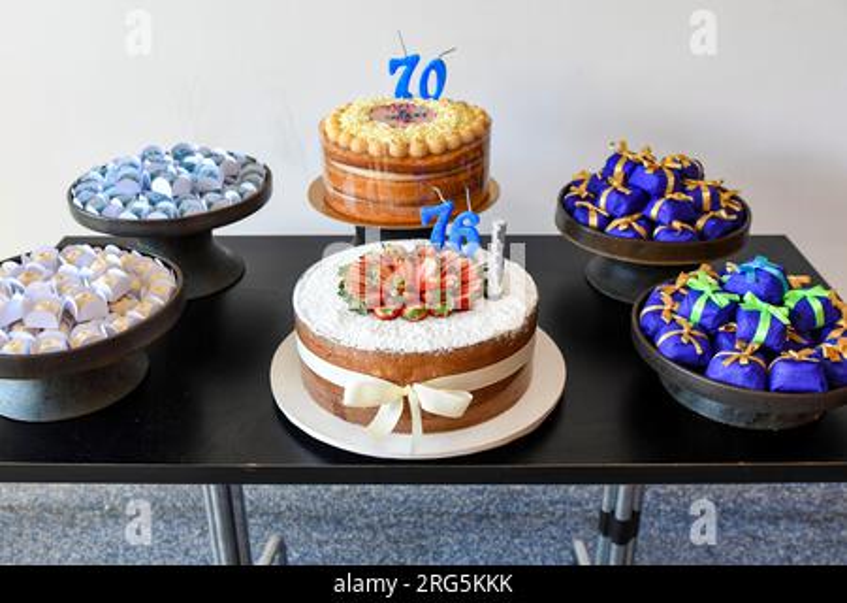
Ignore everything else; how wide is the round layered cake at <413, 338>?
Approx. 25 cm
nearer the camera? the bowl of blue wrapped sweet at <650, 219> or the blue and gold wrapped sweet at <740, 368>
The blue and gold wrapped sweet
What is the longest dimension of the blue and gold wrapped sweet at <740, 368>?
Approx. 6 cm
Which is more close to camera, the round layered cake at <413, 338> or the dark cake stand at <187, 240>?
The round layered cake
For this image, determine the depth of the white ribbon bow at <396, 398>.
Approx. 131 cm
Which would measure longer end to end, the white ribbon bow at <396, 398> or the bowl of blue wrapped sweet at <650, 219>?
The bowl of blue wrapped sweet
